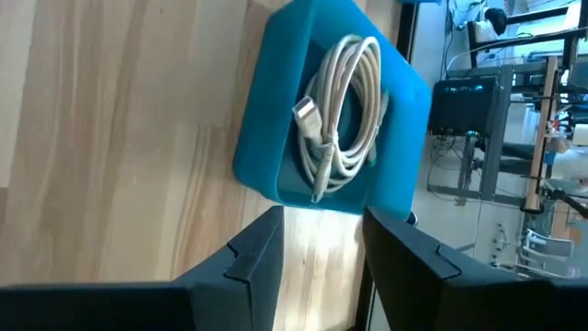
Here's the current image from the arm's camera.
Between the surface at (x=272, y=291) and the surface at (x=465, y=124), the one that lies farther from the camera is the surface at (x=465, y=124).
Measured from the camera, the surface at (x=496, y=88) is two hundred forty-three centimetres away.
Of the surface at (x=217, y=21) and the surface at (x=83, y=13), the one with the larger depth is the surface at (x=217, y=21).
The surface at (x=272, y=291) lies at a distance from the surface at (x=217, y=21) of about twenty-three centimetres.
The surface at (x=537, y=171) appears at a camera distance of two hundred thirty-eight centimetres.
